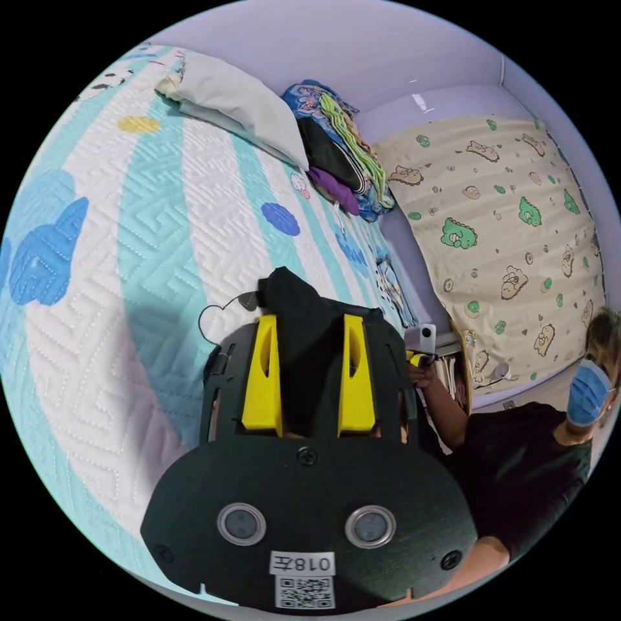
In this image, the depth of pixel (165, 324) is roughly 10.3 cm.
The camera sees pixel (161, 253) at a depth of 10.9 cm.
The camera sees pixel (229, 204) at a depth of 18.5 cm.
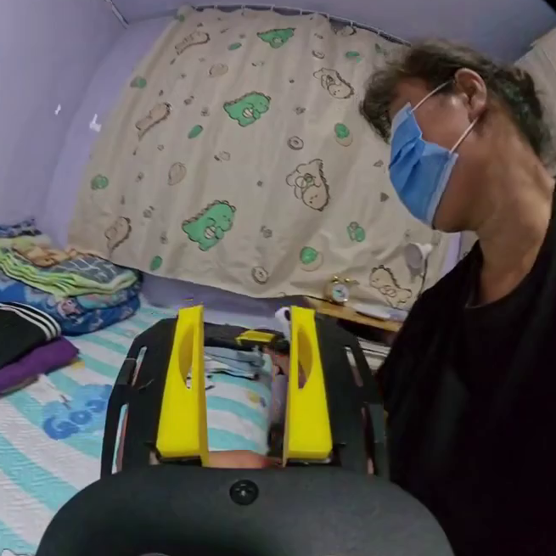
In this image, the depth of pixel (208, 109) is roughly 110.9 cm.
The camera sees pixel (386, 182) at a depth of 124.6 cm.
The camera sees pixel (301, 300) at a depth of 126.7 cm.
